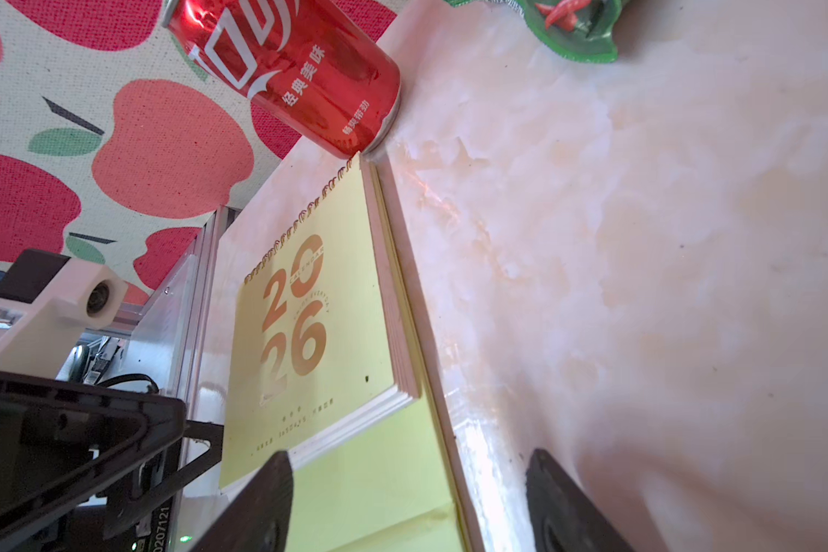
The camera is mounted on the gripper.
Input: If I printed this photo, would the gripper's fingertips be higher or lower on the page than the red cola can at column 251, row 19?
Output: lower
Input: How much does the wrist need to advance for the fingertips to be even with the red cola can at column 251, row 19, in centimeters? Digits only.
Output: 13.2
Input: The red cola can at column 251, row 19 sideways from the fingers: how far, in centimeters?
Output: left: 7.2
